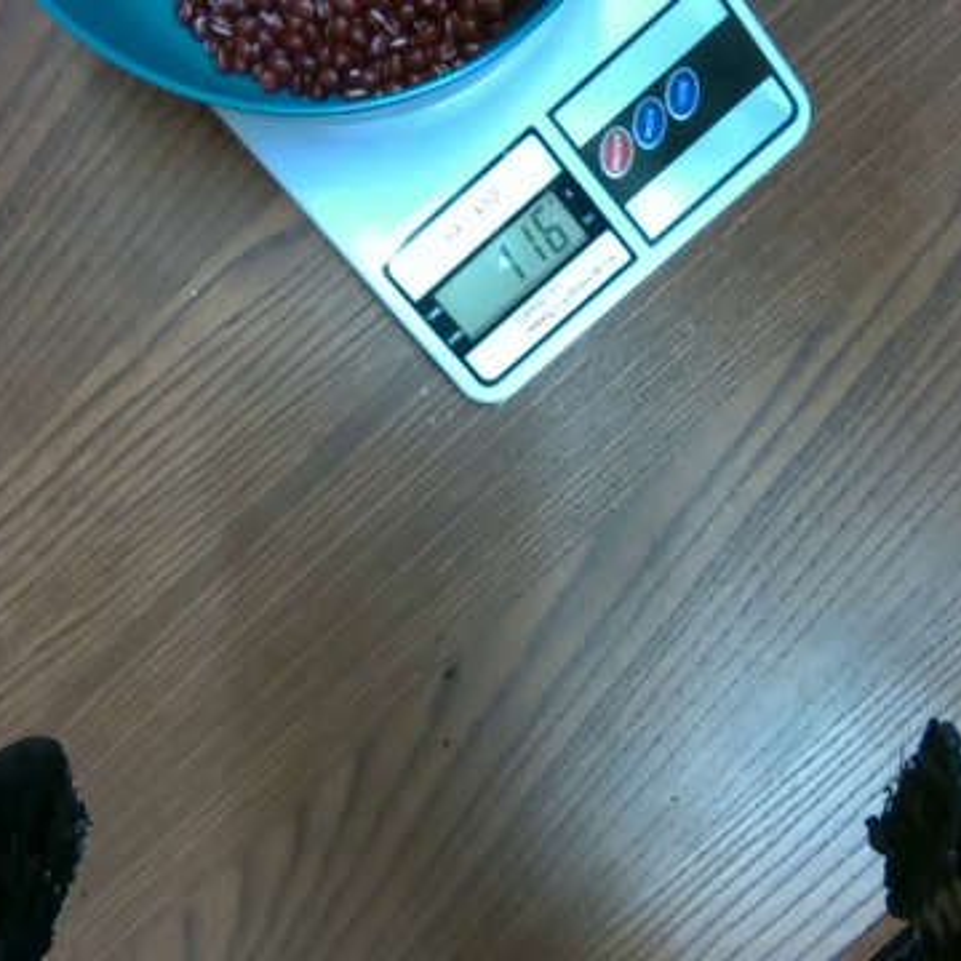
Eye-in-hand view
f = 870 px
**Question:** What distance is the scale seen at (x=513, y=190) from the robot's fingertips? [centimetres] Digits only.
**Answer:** 22.8

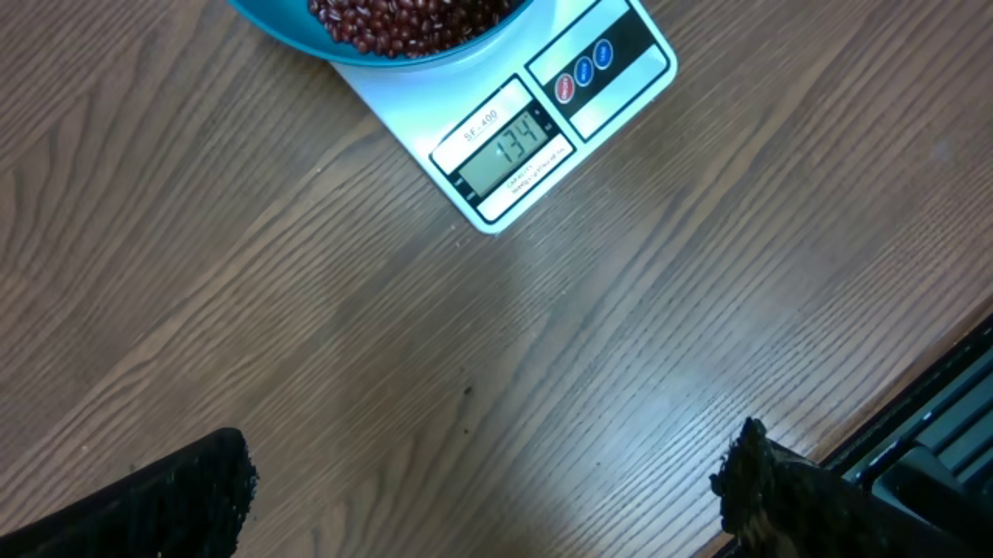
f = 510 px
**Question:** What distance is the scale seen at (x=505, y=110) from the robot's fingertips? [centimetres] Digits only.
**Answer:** 22.8

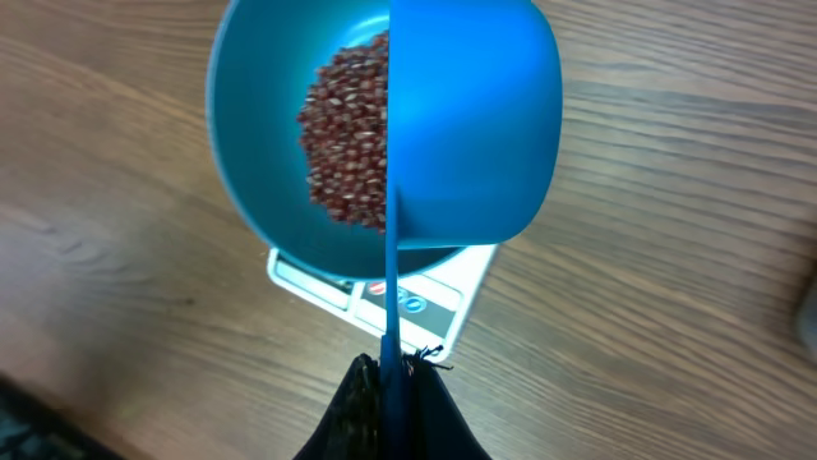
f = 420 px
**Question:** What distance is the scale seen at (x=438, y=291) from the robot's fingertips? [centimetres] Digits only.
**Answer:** 18.4

